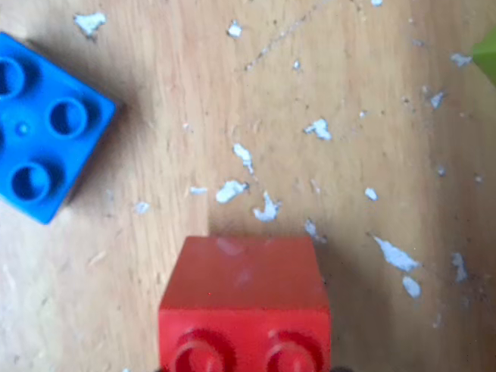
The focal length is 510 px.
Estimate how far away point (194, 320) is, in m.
0.09
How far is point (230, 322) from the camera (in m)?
0.09
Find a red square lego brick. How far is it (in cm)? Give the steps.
Position in the image: (246, 303)
Edge pixels: (160, 361), (329, 361)
Apparent size = 329 - 160 = 169 px
Real size ≈ 2.9 cm
Distance = focal length × real size / apparent size = 510 × 2.9 / 169 = 8.8 cm
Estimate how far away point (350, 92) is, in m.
0.14
